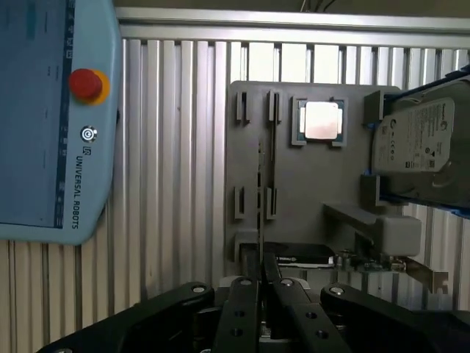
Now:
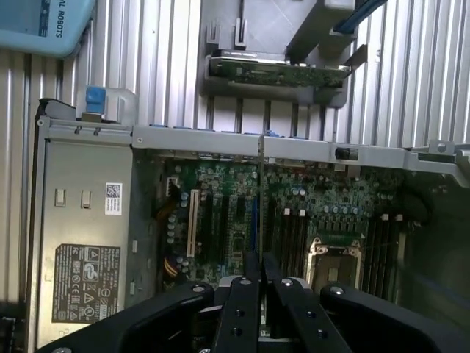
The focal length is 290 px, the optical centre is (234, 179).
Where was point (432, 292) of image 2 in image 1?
out of view
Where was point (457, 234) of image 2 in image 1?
out of view
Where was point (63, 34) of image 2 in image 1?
[79, 225]
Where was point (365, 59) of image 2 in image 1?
[429, 293]
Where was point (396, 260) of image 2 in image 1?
out of view
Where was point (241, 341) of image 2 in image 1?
on the gripper
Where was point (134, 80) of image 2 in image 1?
[156, 250]
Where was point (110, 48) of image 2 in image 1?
[129, 217]
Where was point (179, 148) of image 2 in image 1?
out of view
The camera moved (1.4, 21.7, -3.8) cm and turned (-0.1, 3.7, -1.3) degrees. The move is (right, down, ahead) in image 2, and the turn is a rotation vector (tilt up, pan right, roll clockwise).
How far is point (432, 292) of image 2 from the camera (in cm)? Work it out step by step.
Same point in image 1: out of view, so can't triangulate
Estimated depth: about 34.4 cm
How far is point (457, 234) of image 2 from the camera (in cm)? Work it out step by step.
Same point in image 1: out of view, so can't triangulate
Estimated depth: about 31.4 cm
